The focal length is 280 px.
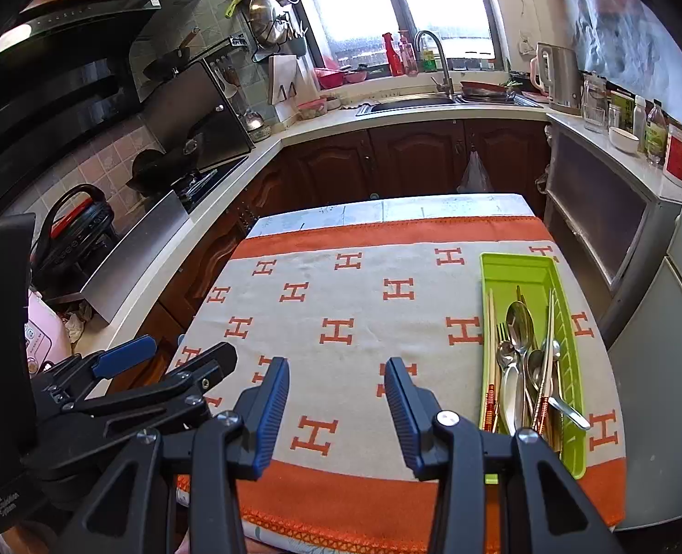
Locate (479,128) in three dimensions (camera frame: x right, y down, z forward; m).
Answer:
(0.518, -0.560, 0.852)

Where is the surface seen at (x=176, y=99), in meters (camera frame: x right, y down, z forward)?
(-0.630, -0.699, 0.790)

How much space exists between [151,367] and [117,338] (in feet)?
0.368

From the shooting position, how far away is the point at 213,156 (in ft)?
3.305

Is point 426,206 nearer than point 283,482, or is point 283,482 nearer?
point 283,482

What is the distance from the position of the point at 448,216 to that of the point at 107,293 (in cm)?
69.2

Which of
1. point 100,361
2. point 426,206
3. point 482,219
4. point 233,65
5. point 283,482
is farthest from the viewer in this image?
point 233,65

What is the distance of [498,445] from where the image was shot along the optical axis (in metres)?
0.065

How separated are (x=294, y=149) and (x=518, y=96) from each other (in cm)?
109.5

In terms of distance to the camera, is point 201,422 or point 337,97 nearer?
point 201,422

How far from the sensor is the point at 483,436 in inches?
2.74

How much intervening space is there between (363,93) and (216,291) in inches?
52.29

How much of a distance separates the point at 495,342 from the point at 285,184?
0.980 metres

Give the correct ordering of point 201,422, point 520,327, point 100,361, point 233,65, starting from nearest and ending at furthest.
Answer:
1. point 201,422
2. point 100,361
3. point 520,327
4. point 233,65

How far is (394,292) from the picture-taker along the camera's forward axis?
1.356ft

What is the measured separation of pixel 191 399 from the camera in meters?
0.087

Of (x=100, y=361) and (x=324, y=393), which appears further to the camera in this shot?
(x=324, y=393)

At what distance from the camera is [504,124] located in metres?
0.812

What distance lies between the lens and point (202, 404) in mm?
86

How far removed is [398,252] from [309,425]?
31.4 cm

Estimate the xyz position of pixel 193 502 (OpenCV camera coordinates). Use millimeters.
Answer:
(-33, 51, 41)

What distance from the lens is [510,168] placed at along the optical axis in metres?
0.919

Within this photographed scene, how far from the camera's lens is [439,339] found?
33.5 cm
